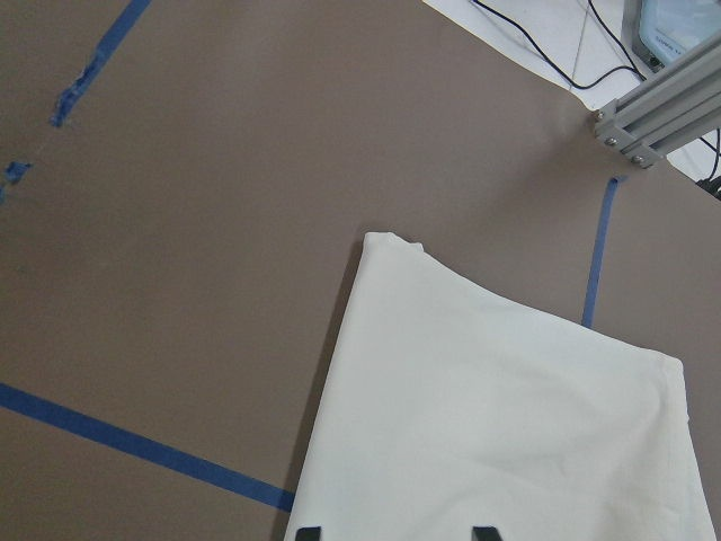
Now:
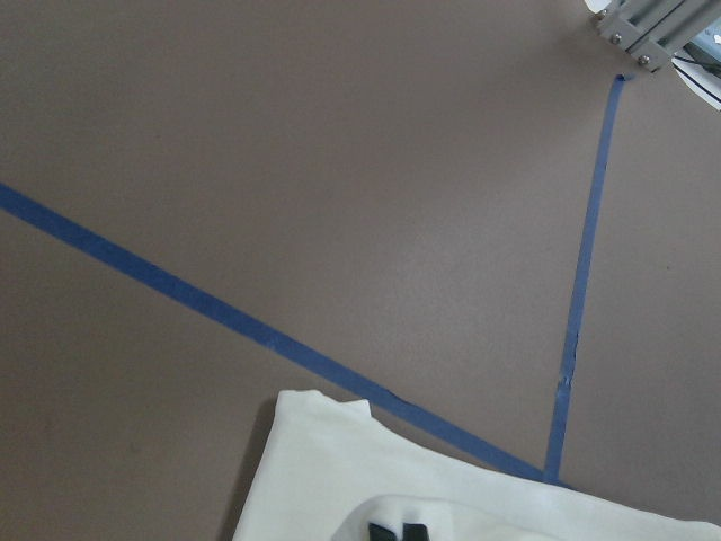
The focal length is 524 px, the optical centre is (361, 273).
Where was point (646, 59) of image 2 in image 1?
[639, 158]
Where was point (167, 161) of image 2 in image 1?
[218, 366]
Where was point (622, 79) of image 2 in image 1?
[616, 181]
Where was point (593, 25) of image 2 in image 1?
[590, 126]
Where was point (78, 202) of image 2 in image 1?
[149, 424]
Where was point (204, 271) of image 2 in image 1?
[258, 467]
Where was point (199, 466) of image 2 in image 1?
out of view
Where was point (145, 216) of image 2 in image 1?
[206, 425]
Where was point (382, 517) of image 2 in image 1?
out of view
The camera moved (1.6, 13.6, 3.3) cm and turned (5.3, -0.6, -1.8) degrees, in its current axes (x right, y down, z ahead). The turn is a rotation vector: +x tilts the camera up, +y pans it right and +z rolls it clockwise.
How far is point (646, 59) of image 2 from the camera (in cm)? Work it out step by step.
Same point in image 1: (639, 158)
Lens distortion: small
Corrected for the turn = (639, 158) rotated by (-5.3, 0.6, 1.8) degrees = (645, 216)
Disparity in y = 216 - 59 = 157 px
Pixels from centre = 216 - 273 = -57 px
Depth = (focal length × move down - pixels from centre × move ahead) / disparity = (524 × 13.6 - (-57) × 3.3) / 157 = (7126.4 - (-188.1)) / 157 = 7314.5 / 157 = 46.6 cm
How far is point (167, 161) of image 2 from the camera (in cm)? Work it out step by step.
Same point in image 1: (218, 366)
Lens distortion: small
Corrected for the turn = (218, 366) rotated by (-5.3, 0.6, 1.8) degrees = (217, 412)
Disparity in y = 412 - 161 = 251 px
Pixels from centre = 412 - 273 = 139 px
Depth = (focal length × move down - pixels from centre × move ahead) / disparity = (524 × 13.6 - 139 × 3.3) / 251 = (7126.4 - 458.7) / 251 = 6667.7 / 251 = 26.6 cm
